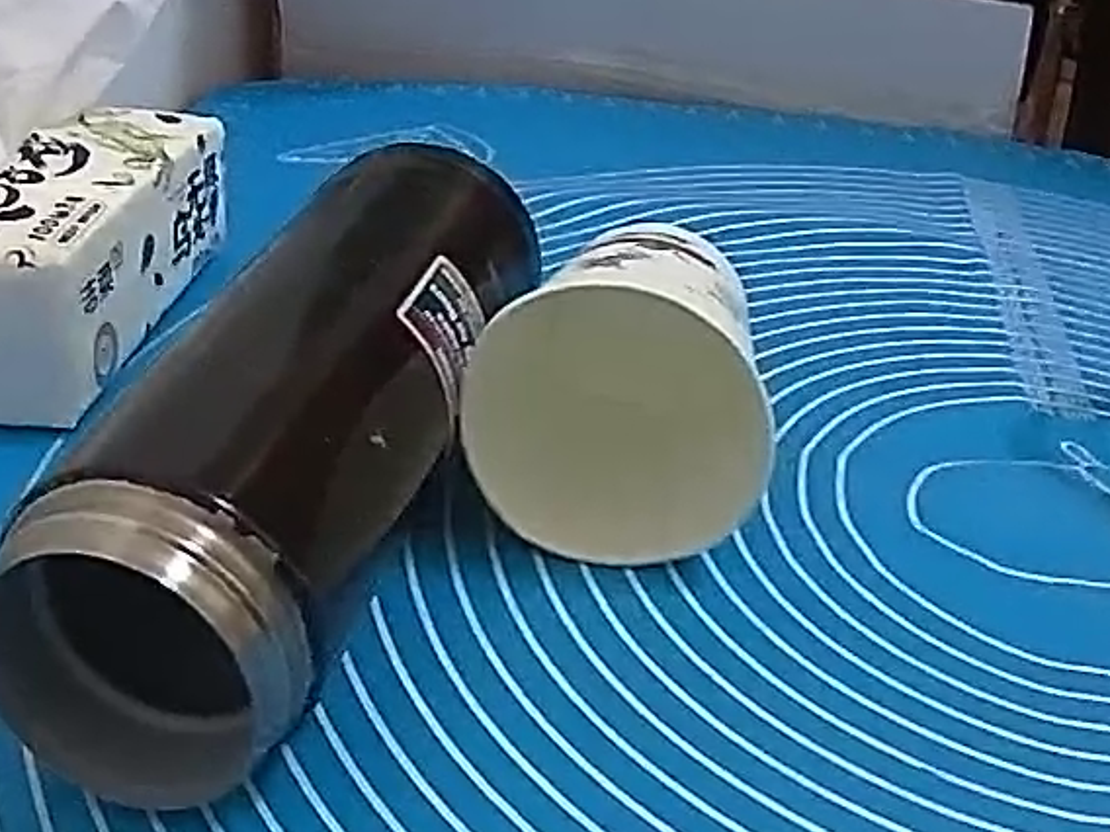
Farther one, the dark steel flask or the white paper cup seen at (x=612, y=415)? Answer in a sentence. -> Between the dark steel flask and the white paper cup seen at (x=612, y=415), the object deeper in the scene is the white paper cup.
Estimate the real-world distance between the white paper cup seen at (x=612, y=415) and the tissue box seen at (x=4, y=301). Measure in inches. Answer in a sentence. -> The actual distance between the white paper cup seen at (x=612, y=415) and the tissue box seen at (x=4, y=301) is close to 6 inches.
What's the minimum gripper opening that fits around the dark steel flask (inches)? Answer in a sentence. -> From the image, the width of the dark steel flask is estimated at 2 inches.
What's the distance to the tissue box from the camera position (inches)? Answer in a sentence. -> The distance between the lens and the tissue box is 14 inches.
